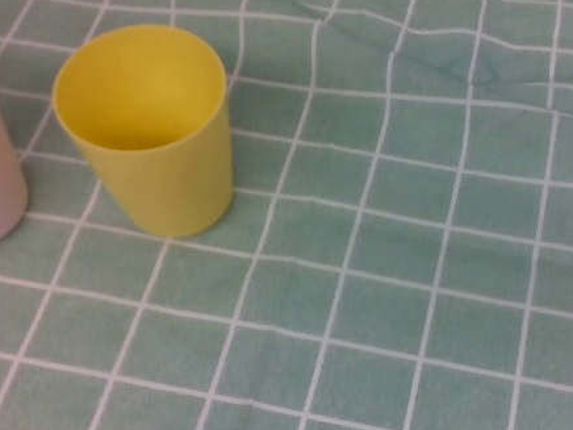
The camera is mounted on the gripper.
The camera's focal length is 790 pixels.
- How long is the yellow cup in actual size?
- 0.104 metres
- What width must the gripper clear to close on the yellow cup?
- 0.074 metres
